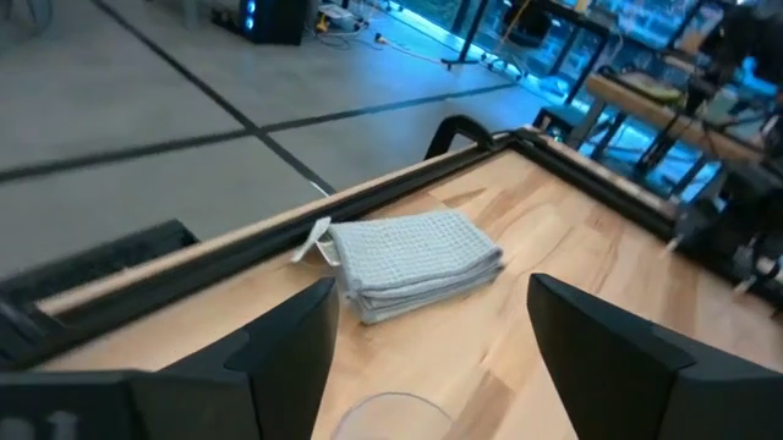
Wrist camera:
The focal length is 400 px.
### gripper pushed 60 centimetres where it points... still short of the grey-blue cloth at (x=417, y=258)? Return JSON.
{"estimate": false}

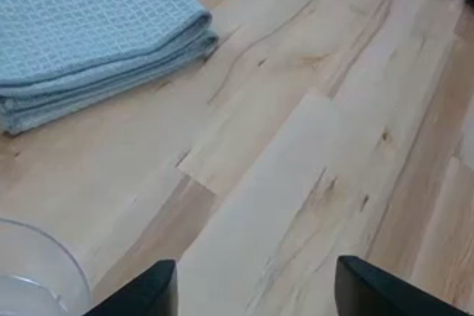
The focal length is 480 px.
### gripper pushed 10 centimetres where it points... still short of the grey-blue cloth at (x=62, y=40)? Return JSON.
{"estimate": true}

